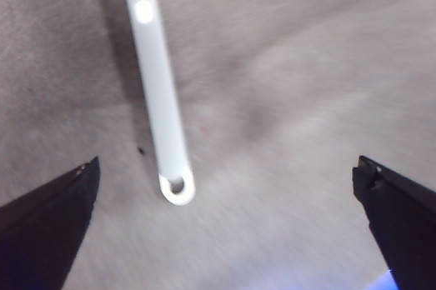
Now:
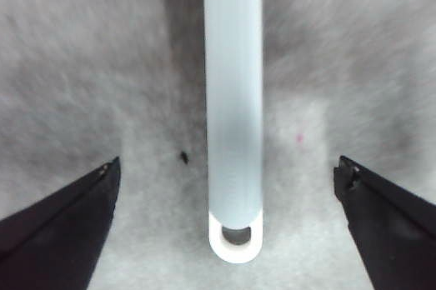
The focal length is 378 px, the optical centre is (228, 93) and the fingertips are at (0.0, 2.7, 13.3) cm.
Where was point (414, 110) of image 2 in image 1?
[258, 103]
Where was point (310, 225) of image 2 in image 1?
[218, 176]
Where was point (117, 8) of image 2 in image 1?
[91, 75]
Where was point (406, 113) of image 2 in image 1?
[254, 105]
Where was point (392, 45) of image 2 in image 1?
[239, 72]
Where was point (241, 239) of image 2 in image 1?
[180, 188]
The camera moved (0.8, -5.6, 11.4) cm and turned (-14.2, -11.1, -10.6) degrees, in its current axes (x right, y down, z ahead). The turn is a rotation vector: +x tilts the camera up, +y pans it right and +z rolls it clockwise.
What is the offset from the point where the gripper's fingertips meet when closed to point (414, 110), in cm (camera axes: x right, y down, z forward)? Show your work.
In image 1: (258, 103)
Lens distortion: small
Corrected for the turn = (258, 103) rotated by (14.2, 11.1, 10.6) degrees = (342, 20)
Shift in y = 20 - 110 = -90 px
Pixels from centre = 20 - 93 = -73 px
Depth = (focal length × move down - pixels from centre × move ahead) / shift = (378 × (-5.6) - (-73) × 11.4) / (-90) = (-2116.8 - (-832.2)) / (-90) = -1284.6 / (-90) = 14.3 cm
Right of the camera = (x - centre x) × depth / focal length = (414 - 228) × 14.3 / 378 = 7.0 cm
Down from the camera = (y - centre y) × depth / focal length = (110 - 93) × 14.3 / 378 = 0.6 cm
Offset = (right, down, depth) - fingertips = (7.0, 0.6, 14.3) - (0.0, 2.7, 13.3) = (7.0, -2.1, 1.0) cm
Would the fingertips close on that exact spot? no
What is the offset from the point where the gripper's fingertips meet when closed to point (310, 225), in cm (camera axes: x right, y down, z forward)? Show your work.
In image 1: (218, 176)
Lens distortion: small
Corrected for the turn = (218, 176) rotated by (14.2, 11.1, 10.6) degrees = (285, 85)
Shift in y = 85 - 225 = -140 px
Pixels from centre = 85 - 93 = -8 px
Depth = (focal length × move down - pixels from centre × move ahead) / shift = (378 × (-5.6) - (-8) × 11.4) / (-140) = (-2116.8 - (-91.2)) / (-140) = -2025.6 / (-140) = 14.5 cm
Right of the camera = (x - centre x) × depth / focal length = (310 - 228) × 14.5 / 378 = 3.1 cm
Down from the camera = (y - centre y) × depth / focal length = (225 - 93) × 14.5 / 378 = 5.1 cm
Offset = (right, down, depth) - fingertips = (3.1, 5.1, 14.5) - (0.0, 2.7, 13.3) = (3.1, 2.4, 1.2) cm
Would the fingertips close on that exact spot? no
